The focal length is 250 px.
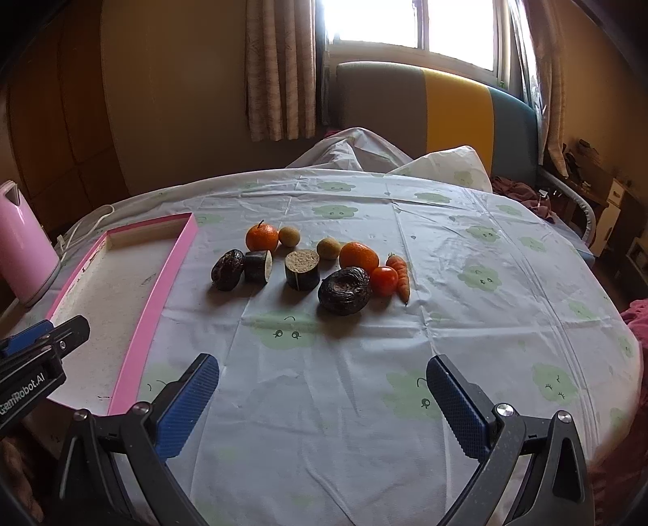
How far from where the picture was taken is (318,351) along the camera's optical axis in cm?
19.3

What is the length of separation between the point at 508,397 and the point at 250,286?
26.5 cm

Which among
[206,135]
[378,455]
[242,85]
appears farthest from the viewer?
[206,135]

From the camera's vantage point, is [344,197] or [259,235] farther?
[344,197]

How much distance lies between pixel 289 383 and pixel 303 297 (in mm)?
89

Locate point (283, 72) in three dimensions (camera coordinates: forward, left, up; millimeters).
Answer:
(747, 160, 868)

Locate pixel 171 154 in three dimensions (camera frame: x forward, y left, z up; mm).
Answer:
(1151, 902, 771)

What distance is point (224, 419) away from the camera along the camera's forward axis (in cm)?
14.7

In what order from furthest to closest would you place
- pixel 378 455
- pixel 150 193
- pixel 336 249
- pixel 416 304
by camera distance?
pixel 150 193 > pixel 336 249 > pixel 416 304 > pixel 378 455

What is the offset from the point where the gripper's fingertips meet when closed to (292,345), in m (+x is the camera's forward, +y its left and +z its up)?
(0.068, 0.025, -0.015)

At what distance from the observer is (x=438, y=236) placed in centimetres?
31.3

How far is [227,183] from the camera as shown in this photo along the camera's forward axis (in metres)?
0.44

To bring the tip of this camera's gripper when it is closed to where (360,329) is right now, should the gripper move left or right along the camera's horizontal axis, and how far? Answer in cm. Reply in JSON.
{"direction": "right", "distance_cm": 3.1}

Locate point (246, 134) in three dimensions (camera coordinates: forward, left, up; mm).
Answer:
(1085, 395, 769)

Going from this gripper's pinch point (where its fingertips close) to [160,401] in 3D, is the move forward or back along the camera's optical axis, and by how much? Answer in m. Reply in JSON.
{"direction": "back", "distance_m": 0.064}

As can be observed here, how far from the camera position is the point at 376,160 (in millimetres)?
723

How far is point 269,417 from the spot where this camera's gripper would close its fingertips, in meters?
0.07

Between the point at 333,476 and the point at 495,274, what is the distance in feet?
0.93

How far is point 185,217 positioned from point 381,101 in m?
0.93

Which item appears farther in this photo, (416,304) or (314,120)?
(314,120)

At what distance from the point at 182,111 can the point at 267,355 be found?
4.841 ft

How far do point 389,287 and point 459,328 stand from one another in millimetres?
78

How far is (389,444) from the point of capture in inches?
5.30

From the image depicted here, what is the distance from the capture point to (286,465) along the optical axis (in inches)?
4.95

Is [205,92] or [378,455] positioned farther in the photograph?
[205,92]

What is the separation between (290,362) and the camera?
18.5 cm

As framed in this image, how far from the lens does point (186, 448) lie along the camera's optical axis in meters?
0.13
